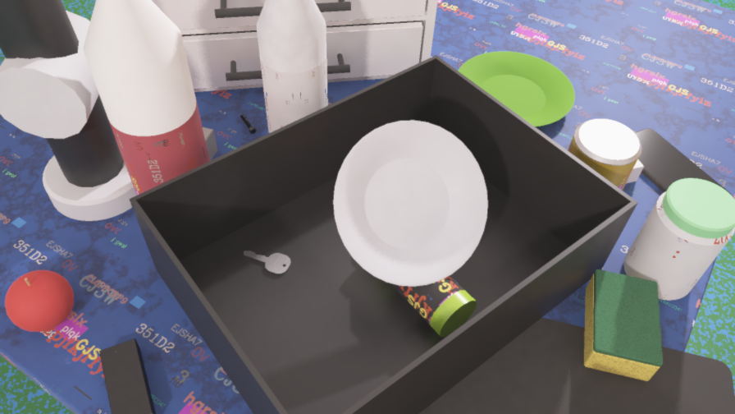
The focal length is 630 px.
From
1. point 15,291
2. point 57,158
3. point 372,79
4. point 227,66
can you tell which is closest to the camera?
point 15,291

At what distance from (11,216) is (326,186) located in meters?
0.373

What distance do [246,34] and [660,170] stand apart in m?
0.572

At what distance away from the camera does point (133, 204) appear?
23.61 inches

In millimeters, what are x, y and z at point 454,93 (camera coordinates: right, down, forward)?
(107, -140, 771)

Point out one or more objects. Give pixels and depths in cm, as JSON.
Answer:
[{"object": "jar", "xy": [682, 236], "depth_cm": 61.4}, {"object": "plate", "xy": [410, 203], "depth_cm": 64.3}, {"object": "sponge", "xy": [623, 325], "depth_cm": 62.4}, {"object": "key", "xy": [271, 262], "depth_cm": 69.9}]

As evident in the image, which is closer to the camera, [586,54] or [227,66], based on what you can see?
[227,66]

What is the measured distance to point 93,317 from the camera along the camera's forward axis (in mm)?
654

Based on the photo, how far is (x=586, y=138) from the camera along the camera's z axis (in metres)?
0.696

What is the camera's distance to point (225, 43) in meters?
0.831

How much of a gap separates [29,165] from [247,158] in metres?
0.325

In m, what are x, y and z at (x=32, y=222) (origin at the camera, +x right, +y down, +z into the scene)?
(-0.393, 0.018, 0.733)

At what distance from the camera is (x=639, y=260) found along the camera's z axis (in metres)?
0.676

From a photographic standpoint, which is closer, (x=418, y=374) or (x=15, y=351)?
(x=418, y=374)

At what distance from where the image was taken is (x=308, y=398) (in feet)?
1.970

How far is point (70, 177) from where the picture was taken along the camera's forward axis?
2.358 ft

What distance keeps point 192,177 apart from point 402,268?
0.758 feet

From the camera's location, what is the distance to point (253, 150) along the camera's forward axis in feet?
2.182
